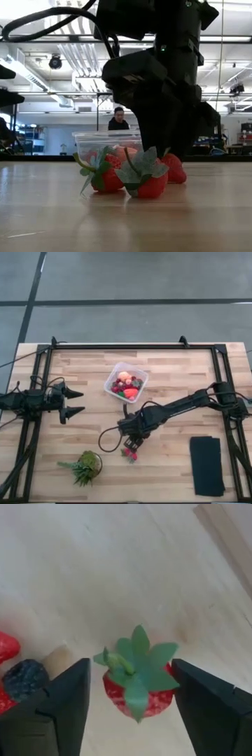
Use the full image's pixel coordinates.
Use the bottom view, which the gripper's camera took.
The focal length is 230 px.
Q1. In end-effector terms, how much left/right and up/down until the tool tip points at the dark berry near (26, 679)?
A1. 56 mm left, 8 mm down.

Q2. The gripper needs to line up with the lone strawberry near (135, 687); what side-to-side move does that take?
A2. 2 mm left.

